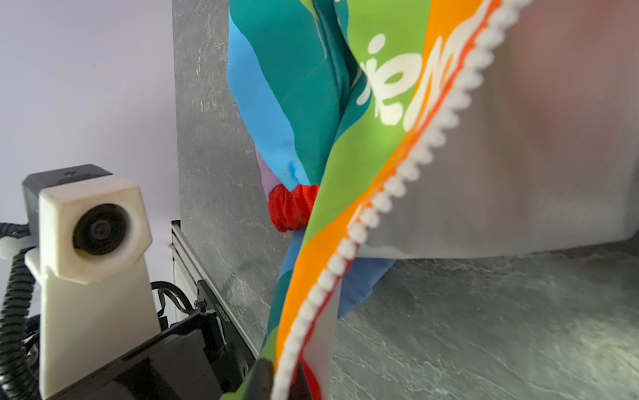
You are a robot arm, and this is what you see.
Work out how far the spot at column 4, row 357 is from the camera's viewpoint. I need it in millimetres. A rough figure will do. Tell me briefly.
That's 125mm.
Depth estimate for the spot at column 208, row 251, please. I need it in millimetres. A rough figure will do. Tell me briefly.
Roughly 497mm.
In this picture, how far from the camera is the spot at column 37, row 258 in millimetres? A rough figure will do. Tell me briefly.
Estimated at 129mm.
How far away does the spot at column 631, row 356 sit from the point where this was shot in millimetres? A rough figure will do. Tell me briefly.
Approximately 122mm.
